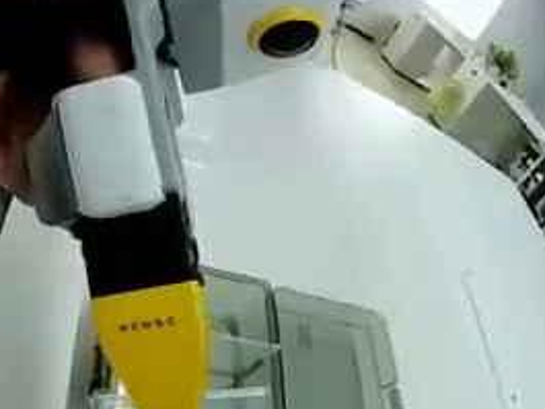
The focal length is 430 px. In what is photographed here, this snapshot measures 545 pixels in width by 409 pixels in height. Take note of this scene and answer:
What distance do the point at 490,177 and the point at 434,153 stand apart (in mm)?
296

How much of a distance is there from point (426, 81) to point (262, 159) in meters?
4.664

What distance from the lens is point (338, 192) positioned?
0.548 m

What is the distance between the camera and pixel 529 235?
986 mm

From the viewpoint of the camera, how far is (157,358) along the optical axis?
0.095m

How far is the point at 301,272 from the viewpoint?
0.409m

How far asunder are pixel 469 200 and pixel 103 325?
2.856ft

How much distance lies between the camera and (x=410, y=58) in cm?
445.3

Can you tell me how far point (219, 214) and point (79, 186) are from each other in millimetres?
318

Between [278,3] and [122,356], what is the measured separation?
110 millimetres

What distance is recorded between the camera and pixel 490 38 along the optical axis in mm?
4502

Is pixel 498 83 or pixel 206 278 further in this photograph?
pixel 498 83

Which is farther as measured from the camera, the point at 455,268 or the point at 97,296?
the point at 455,268

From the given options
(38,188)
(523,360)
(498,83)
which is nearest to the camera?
(38,188)

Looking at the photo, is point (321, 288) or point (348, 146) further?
point (348, 146)

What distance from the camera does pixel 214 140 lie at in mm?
484

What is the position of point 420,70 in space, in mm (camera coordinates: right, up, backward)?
(1713, 1498, -4542)

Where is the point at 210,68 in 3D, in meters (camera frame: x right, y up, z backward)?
(-0.020, 0.049, -0.151)

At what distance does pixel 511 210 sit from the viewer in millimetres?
1005

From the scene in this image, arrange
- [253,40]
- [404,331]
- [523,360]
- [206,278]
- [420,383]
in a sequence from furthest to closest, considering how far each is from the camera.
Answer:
[523,360] > [404,331] > [420,383] > [206,278] > [253,40]

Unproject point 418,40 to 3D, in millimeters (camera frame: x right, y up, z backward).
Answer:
(1652, 1775, -4309)

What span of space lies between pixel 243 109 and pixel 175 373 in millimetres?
501

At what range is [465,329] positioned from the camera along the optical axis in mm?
509
